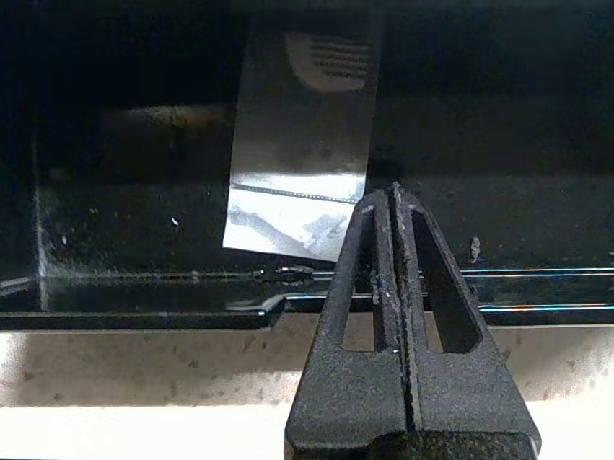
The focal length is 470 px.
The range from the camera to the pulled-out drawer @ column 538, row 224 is 143mm.
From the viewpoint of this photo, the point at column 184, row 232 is 152mm away.
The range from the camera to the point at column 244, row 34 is 146mm.
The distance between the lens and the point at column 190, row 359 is 152mm.
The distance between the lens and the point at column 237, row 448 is 152mm.
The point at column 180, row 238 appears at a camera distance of 152mm.
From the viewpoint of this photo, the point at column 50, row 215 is 155mm away.
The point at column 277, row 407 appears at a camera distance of 150mm.
